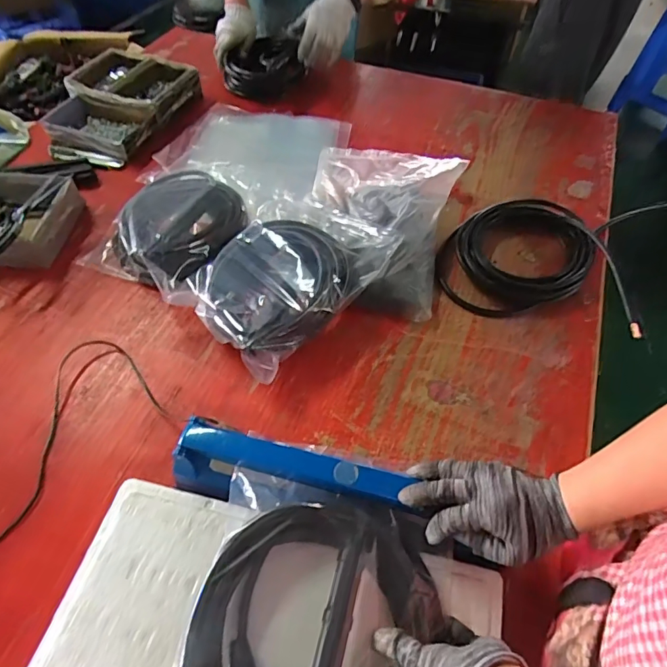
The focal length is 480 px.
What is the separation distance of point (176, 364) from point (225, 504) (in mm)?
252

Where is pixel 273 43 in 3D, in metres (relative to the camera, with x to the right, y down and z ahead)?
(-0.151, -0.737, 1.194)

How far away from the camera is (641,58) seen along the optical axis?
64.00 inches

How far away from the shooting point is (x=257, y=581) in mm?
490

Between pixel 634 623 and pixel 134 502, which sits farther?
pixel 134 502

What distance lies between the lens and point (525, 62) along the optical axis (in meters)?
1.14

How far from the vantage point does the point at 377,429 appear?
2.168ft

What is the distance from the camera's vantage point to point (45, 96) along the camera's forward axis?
1322mm

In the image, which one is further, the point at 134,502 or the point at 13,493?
the point at 13,493

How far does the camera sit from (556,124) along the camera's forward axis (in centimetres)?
99.9

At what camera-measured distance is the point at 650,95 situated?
182.2cm

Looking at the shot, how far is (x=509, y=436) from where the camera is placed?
0.64 meters

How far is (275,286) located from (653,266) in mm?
1460

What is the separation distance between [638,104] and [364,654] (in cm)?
217.5

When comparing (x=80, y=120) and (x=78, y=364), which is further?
(x=80, y=120)

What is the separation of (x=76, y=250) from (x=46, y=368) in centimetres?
21.9

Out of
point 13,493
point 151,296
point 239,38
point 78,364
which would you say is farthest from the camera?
point 239,38

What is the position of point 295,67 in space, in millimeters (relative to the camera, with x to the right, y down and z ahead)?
(-83, -592, 1047)

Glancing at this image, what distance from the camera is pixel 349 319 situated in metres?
0.74

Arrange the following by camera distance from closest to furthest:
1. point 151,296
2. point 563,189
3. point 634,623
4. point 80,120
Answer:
point 634,623 → point 151,296 → point 563,189 → point 80,120

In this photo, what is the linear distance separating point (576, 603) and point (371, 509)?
7.90 inches

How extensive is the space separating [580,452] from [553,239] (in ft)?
1.25

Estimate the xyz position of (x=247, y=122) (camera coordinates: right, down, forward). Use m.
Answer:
(-0.191, -0.472, 1.056)
